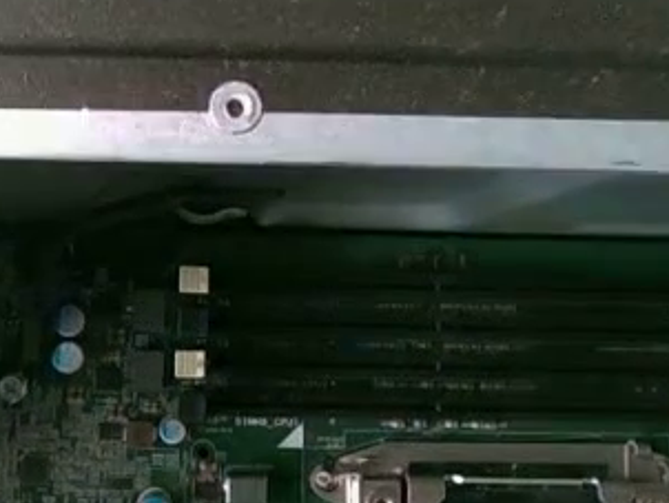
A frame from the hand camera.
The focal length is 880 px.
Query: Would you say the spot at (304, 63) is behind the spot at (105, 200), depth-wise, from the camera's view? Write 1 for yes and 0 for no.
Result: 0
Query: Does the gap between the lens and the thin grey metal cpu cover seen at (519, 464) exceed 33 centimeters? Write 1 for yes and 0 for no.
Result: 0
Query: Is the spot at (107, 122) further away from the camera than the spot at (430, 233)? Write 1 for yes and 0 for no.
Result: 0
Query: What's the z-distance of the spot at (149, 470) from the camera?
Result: 22.2 centimeters
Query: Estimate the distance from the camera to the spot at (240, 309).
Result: 22.8 centimeters
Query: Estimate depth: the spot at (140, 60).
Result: 8.2 centimeters
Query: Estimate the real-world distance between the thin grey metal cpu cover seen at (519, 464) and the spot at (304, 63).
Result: 17.5 centimeters
